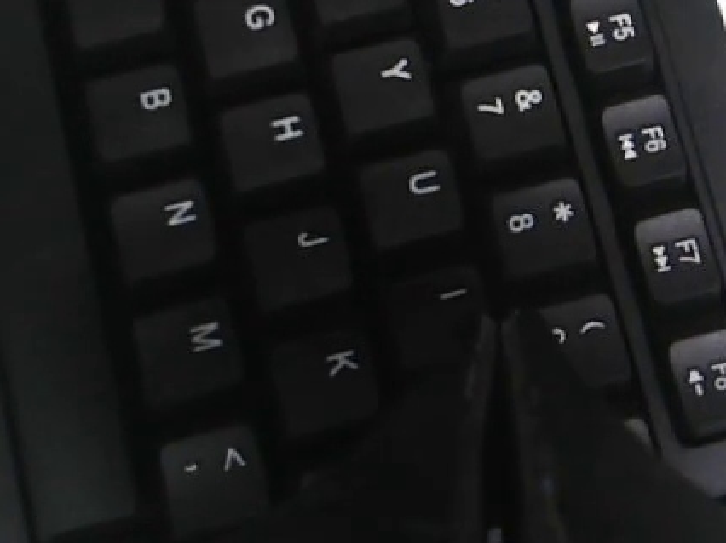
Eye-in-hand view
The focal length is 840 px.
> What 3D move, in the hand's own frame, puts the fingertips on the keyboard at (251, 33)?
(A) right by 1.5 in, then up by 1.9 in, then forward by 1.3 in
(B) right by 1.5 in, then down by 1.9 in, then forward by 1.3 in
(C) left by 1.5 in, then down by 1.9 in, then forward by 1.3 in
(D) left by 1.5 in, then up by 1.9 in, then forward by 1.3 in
(D)
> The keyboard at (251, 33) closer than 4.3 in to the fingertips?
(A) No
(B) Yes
(B)
